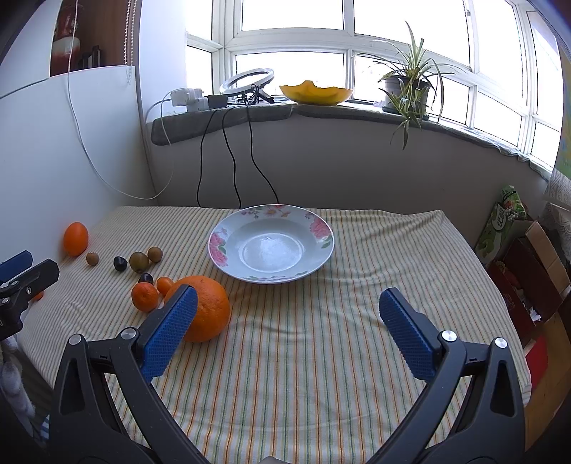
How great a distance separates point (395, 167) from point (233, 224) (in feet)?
1.426

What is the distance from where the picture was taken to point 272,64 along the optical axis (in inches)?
39.60

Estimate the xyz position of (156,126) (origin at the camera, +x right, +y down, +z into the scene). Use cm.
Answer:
(-37.6, -28.5, 50.3)

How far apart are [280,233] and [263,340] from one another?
7.24 inches

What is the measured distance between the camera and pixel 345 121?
0.468m

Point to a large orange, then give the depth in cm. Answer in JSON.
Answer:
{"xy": [209, 309], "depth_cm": 18.4}

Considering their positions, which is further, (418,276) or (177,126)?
(177,126)

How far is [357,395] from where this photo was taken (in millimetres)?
149

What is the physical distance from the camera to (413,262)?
0.971 feet

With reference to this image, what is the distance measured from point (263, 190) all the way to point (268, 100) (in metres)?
0.284

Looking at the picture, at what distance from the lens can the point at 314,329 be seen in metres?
0.215

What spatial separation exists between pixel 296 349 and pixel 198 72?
1.177 m

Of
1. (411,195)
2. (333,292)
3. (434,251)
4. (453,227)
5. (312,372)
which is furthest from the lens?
(411,195)

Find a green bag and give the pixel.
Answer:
[503,221]

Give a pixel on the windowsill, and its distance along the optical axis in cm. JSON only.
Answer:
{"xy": [321, 111], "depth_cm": 46.2}

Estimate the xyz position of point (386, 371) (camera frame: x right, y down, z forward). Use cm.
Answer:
(9.8, 14.4, 16.4)

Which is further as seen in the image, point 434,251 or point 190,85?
point 190,85

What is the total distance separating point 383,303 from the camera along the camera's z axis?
0.320ft

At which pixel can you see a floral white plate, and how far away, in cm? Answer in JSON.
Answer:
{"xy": [271, 246], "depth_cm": 32.9}

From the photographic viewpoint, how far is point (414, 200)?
0.555 meters

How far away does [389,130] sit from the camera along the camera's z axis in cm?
46.3
